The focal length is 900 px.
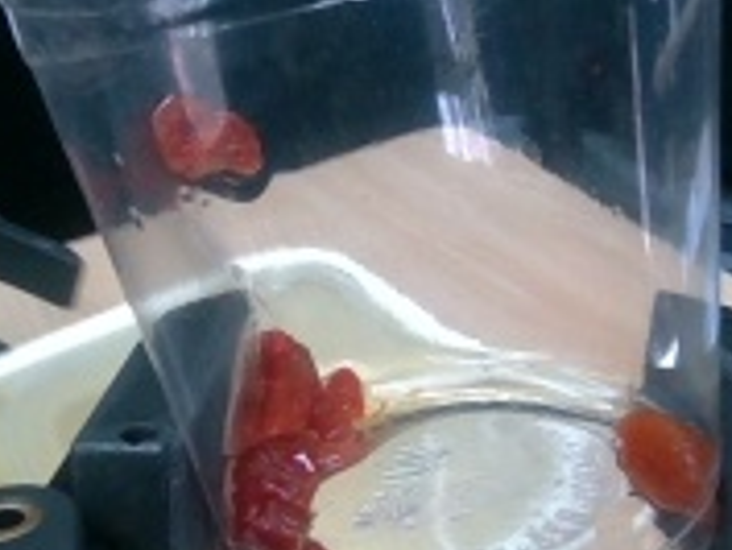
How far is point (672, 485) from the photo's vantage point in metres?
0.077

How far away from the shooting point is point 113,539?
0.074 meters

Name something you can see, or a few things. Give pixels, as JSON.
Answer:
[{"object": "clear cup", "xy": [394, 184]}]

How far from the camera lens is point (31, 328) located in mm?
553

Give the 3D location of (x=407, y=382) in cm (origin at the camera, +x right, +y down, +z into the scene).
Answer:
(0.3, 0.9, 7.0)

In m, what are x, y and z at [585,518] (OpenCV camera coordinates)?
(0.019, 0.021, 0.076)

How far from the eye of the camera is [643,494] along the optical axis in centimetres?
7.6

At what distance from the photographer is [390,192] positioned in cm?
6.5

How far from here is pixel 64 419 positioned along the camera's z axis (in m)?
0.299

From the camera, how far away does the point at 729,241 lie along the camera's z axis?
167.2 cm

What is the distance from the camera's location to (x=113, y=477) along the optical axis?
0.241ft
